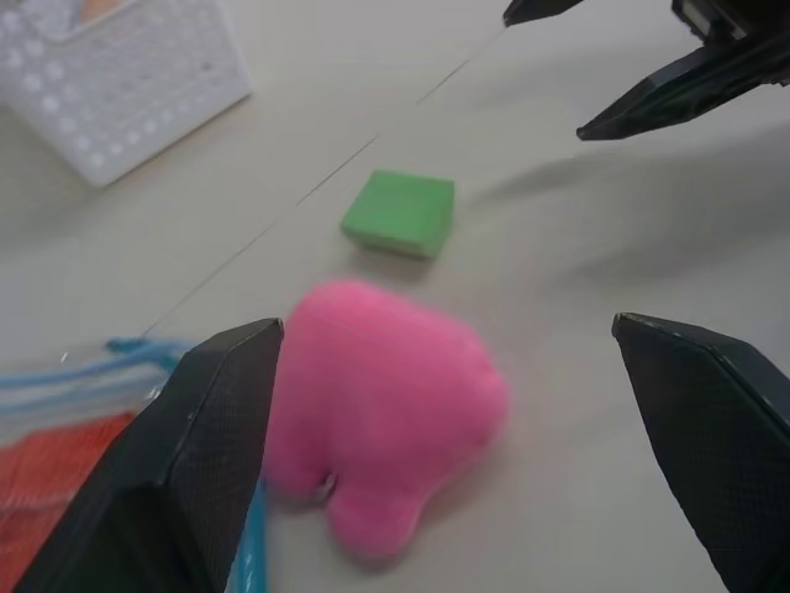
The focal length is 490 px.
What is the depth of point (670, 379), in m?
0.081
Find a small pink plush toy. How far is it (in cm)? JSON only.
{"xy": [390, 400], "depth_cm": 18.3}
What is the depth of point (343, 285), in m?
0.213
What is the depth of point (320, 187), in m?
0.344
